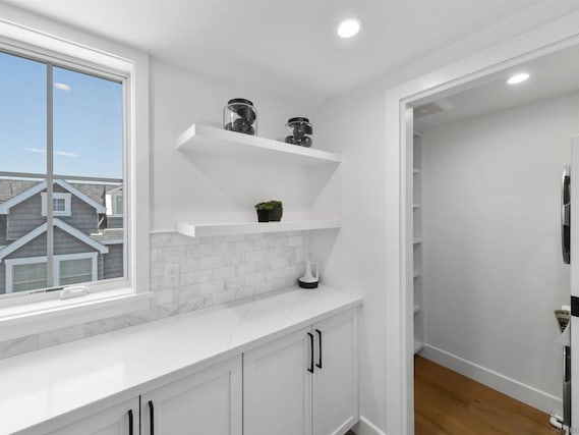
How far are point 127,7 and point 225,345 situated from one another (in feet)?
4.89

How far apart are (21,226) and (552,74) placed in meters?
3.01

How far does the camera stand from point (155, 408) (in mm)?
964

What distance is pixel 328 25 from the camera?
1.23 metres

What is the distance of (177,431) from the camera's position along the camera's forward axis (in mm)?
1022

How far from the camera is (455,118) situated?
2399 mm

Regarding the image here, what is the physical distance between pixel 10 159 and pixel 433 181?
304 centimetres

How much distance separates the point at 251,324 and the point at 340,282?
2.62ft

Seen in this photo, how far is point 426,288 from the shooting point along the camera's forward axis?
107 inches

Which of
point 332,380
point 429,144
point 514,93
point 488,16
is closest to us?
point 488,16

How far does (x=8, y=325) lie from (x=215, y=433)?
0.96m

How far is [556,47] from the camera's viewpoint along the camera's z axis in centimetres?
111

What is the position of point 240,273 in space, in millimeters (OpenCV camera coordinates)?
(-333, 376, 1770)

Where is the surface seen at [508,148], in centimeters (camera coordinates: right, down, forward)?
(172, -55, 220)

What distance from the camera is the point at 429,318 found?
270 cm

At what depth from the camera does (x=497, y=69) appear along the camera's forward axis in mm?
1256

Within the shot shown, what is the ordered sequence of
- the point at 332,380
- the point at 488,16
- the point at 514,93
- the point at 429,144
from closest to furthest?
the point at 488,16 < the point at 332,380 < the point at 514,93 < the point at 429,144

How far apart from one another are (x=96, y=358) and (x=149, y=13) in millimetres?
1466

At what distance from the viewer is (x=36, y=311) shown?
1095 millimetres

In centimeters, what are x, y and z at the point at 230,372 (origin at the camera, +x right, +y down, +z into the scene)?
(-26, 68, 117)

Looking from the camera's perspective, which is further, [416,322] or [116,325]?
[416,322]

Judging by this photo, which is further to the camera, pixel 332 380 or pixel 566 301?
pixel 566 301
